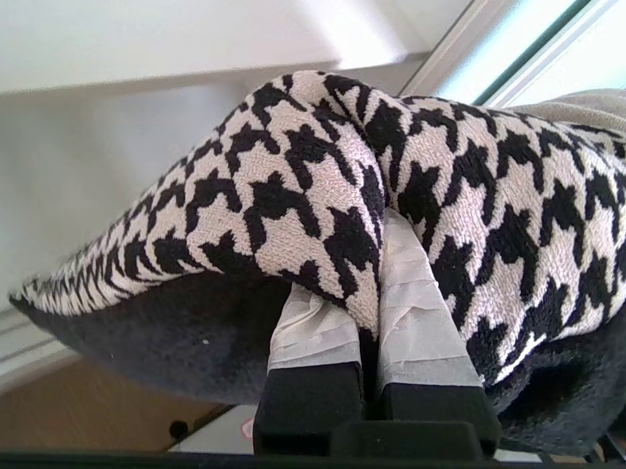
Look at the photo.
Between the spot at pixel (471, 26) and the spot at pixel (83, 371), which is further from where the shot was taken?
The spot at pixel (83, 371).
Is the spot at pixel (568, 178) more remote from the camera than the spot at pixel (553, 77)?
No.
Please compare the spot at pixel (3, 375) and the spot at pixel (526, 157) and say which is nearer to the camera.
That's the spot at pixel (526, 157).
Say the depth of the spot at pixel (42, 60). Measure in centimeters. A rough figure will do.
The spot at pixel (42, 60) sits about 34 cm away.
